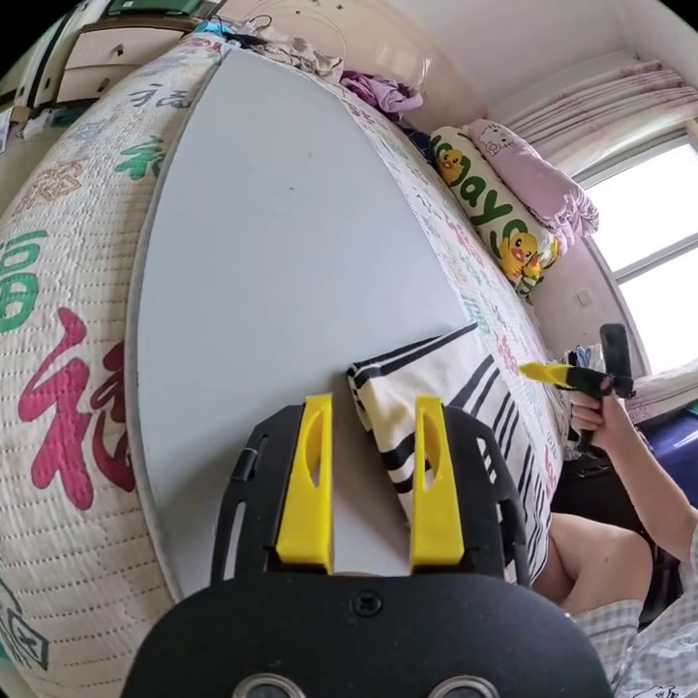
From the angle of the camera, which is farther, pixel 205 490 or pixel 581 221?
pixel 581 221

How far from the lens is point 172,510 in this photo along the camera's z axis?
0.103 meters

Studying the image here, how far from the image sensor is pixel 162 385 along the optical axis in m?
0.129

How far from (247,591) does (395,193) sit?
0.653 m

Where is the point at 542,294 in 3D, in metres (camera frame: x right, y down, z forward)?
(1.257, -0.401, 1.502)

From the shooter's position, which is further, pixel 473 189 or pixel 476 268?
pixel 473 189

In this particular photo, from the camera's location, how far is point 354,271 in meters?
0.293

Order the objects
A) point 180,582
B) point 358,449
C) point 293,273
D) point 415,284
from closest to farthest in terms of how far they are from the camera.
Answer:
point 180,582
point 358,449
point 293,273
point 415,284

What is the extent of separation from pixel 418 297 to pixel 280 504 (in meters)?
0.339

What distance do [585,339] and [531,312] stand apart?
411 millimetres

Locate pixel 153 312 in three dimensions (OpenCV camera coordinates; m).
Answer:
(-0.120, -0.026, 0.144)

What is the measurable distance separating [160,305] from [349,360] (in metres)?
0.146

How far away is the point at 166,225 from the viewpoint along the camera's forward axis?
174mm

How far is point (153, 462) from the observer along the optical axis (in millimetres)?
109

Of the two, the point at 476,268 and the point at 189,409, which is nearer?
the point at 189,409

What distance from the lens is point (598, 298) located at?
1236 mm

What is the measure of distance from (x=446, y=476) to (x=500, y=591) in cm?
3.9

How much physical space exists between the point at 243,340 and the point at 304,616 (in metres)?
0.161

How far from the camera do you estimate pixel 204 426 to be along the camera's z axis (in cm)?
13.4

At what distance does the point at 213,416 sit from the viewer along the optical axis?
0.140m

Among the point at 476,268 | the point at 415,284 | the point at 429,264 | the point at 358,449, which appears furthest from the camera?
the point at 476,268

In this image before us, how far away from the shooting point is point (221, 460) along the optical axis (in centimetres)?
13.1

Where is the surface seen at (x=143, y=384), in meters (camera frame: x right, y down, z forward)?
(-0.112, 0.015, 0.123)
